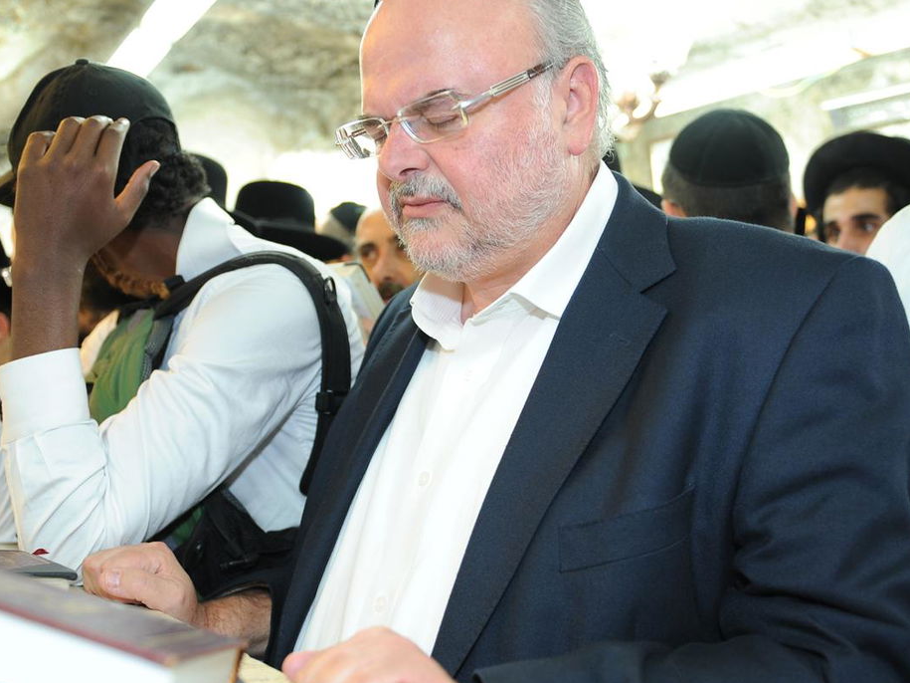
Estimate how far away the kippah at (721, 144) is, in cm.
117.5
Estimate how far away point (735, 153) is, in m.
1.137
